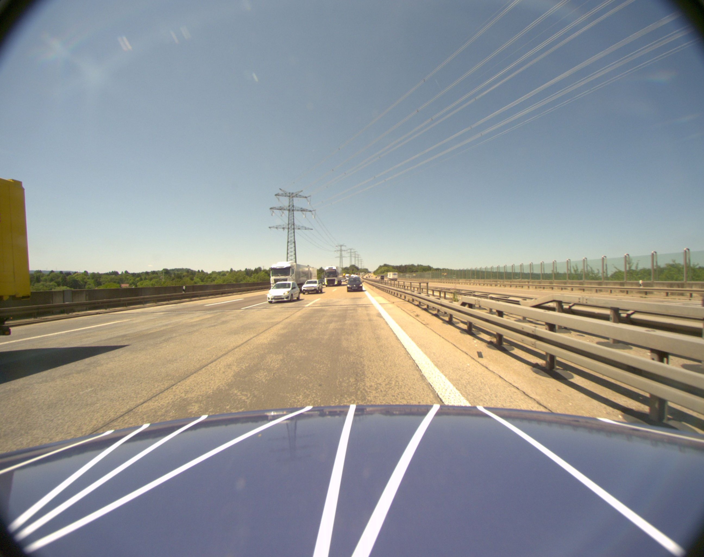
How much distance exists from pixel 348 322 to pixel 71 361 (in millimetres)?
7142

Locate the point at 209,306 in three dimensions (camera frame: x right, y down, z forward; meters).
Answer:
(-10.30, 1.80, 17.70)

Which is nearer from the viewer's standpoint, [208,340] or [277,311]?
[208,340]

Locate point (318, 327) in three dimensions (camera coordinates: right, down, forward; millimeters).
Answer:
(-1186, 1573, 8349)

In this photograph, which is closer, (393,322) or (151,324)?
(393,322)

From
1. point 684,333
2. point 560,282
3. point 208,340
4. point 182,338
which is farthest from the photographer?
point 560,282

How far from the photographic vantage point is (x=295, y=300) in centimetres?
1998

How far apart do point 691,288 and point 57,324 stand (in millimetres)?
38900

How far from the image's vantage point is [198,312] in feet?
45.9

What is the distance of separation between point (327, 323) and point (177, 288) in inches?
791

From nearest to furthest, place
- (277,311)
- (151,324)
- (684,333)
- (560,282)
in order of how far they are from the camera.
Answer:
(684,333)
(151,324)
(277,311)
(560,282)

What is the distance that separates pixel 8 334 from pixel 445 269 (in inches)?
2803

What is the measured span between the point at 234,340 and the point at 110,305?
13948 millimetres

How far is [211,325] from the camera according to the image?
9451mm

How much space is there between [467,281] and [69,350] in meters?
55.0

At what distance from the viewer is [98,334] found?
28.5 feet

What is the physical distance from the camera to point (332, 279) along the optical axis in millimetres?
47415

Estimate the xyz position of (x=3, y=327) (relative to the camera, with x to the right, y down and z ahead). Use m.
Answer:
(-7.74, 1.01, 5.47)

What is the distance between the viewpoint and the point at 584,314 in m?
6.00

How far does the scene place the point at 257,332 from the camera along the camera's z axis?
7.97 m

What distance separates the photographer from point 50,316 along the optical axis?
1305 cm

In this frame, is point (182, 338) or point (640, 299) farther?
point (640, 299)

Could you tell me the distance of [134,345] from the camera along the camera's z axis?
6.92m
